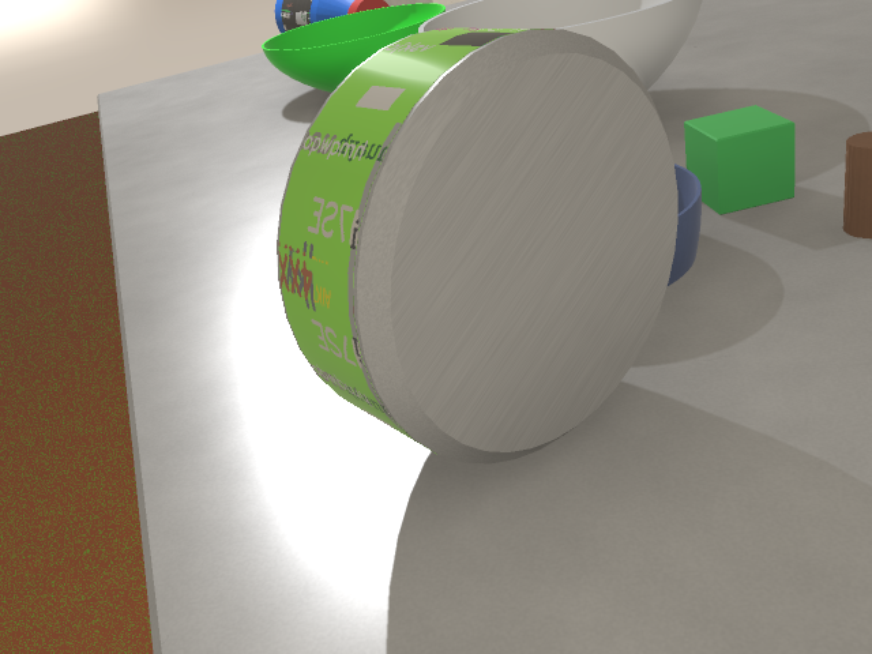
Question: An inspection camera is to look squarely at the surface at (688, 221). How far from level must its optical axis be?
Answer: 2 degrees

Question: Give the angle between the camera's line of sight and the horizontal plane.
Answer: 28 degrees

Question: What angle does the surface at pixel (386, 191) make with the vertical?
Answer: 27 degrees

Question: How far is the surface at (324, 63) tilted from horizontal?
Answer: 60 degrees

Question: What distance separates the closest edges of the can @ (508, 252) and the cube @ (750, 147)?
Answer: 74 mm

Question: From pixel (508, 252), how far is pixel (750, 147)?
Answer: 142 mm

